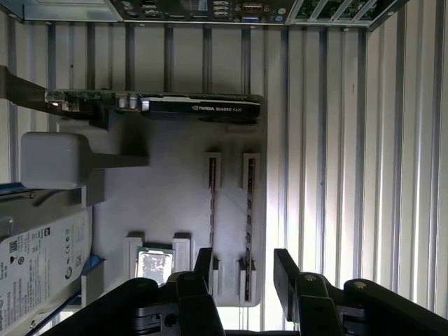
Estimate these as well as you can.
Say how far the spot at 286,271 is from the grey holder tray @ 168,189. Somewhere around 0.172 m.
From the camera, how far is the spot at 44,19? The camera is 0.266 m from the spot at 44,19.
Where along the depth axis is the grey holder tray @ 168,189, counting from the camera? Approximately 0.273 m.
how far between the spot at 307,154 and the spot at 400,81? roughly 0.122 m
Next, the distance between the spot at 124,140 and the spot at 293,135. Close to 0.168 m.
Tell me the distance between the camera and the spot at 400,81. It's about 0.281 m away.
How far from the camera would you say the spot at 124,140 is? About 0.270 m from the camera.
